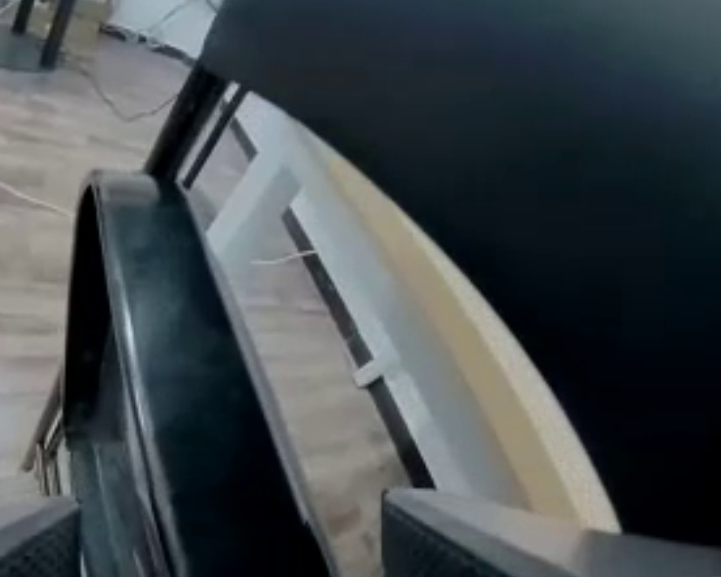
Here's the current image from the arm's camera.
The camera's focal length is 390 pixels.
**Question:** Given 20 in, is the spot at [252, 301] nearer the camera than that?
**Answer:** nope

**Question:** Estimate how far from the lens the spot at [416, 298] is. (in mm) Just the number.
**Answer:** 300

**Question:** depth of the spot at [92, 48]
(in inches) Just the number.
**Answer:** 71

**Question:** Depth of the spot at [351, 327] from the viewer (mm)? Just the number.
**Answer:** 1621

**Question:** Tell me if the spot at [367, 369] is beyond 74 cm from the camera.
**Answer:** yep

